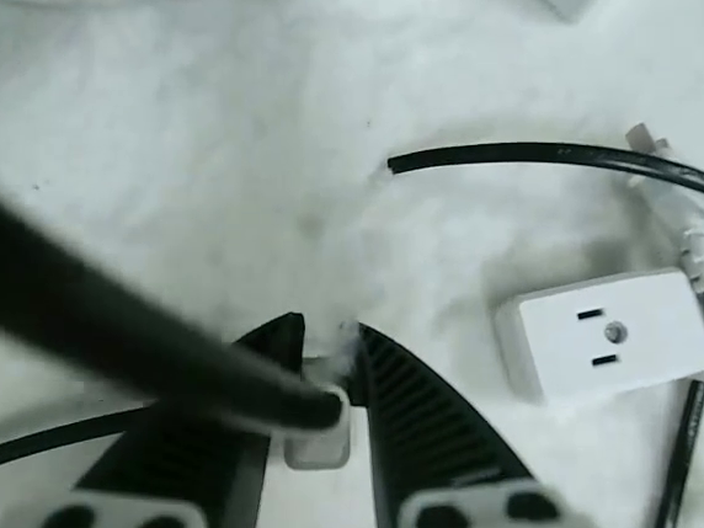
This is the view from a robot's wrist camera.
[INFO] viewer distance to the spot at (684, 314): 0.15 m
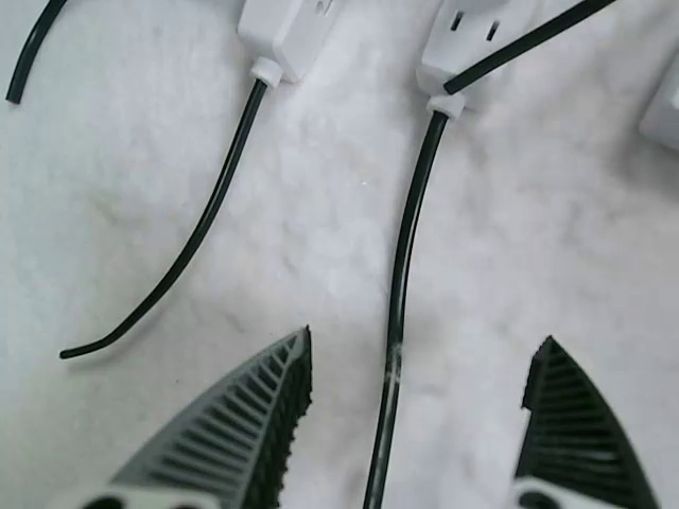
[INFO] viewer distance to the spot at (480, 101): 0.15 m
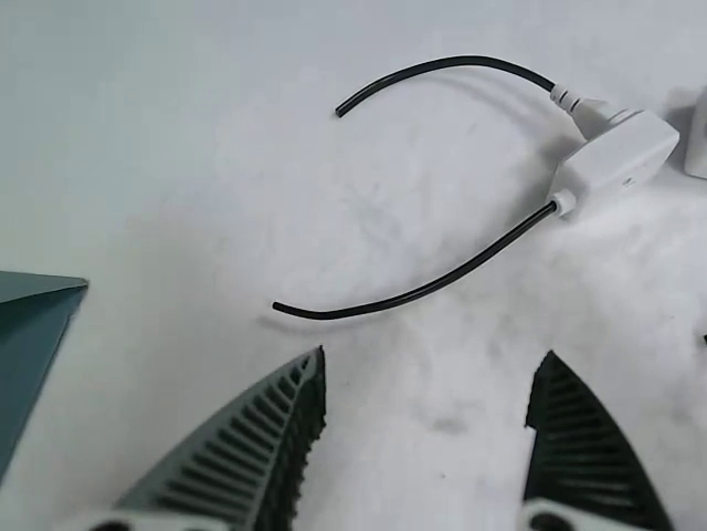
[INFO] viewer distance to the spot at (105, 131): 0.24 m
